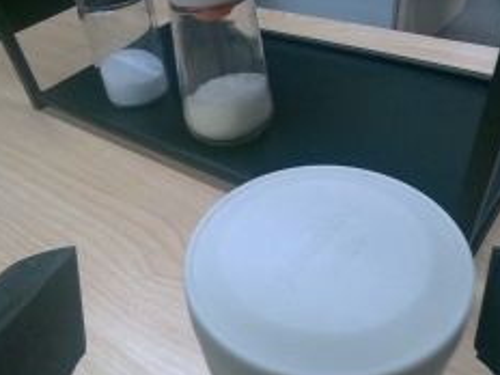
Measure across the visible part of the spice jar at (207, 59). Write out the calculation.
Actual span ~ 5.7 cm
Edge pixels: (177, 65), (260, 51)
Span in the image = sqrt((260 - 177)**2 + (65 - 51)**2) = 84 px
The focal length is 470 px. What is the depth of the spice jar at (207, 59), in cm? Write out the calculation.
Depth = focal length * actual span / span in the image = 470 * 5.7 / 84 = 31.9 cm
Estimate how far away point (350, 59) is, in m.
0.424
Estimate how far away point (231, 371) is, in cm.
8.7
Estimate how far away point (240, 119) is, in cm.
33.8
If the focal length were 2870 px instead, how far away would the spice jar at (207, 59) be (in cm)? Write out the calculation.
Depth = focal length * actual span / span in the image = 2870 * 5.7 / 84 = 194.8 cm
